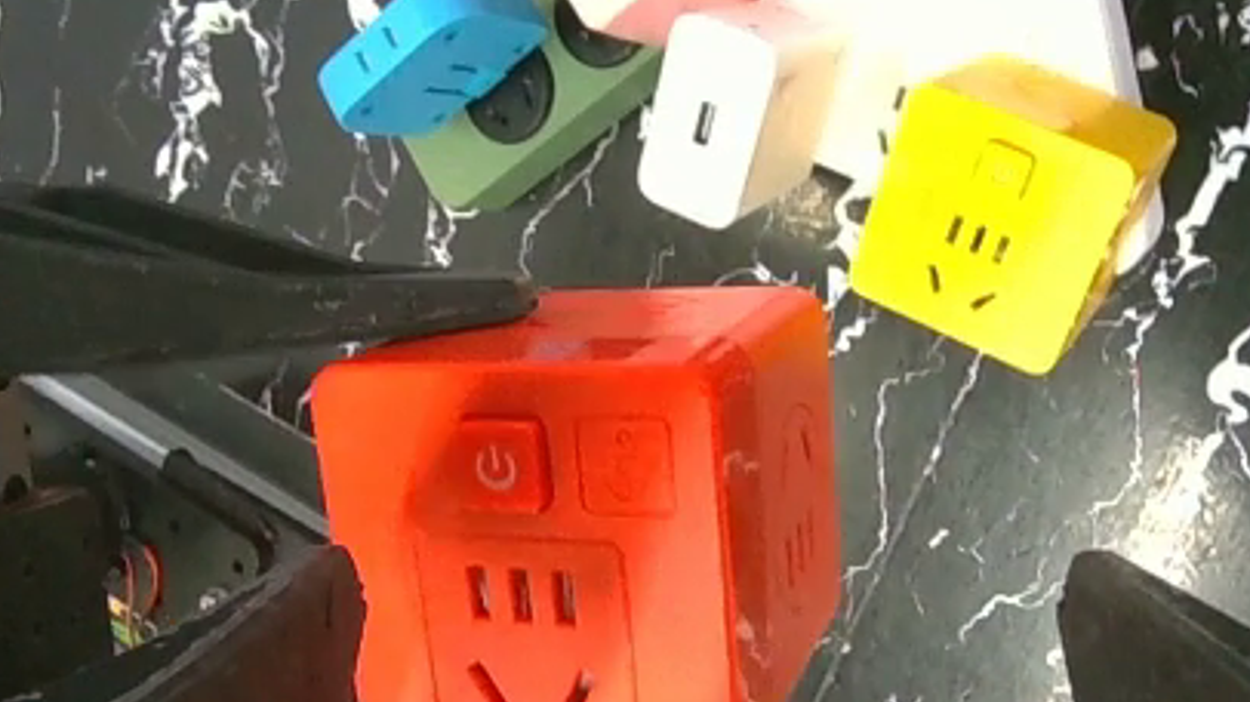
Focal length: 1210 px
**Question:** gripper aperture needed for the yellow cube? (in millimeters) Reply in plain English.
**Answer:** It measures about 59 mm.

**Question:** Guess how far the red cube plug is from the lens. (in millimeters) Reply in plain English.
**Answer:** 154 mm, roughly.

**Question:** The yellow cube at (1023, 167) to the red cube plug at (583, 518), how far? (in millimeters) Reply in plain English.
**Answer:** That's roughly 175 mm.

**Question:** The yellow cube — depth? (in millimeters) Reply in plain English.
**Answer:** Depth: 287 mm.

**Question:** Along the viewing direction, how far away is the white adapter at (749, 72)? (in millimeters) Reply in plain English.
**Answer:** Around 318 mm.

